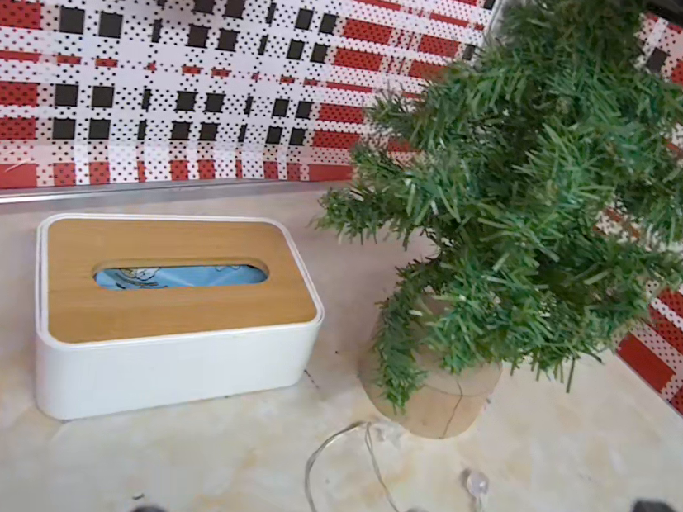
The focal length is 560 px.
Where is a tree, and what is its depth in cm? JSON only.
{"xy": [550, 181], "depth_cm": 28.2}
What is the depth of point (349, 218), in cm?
38.1
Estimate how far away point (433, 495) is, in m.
0.393
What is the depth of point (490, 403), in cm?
48.7
